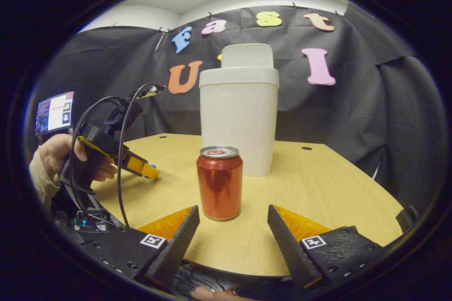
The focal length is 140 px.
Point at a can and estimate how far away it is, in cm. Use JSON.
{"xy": [219, 161], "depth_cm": 17.3}
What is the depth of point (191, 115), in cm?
94.1
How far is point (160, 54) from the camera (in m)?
0.935
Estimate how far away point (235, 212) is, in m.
0.193
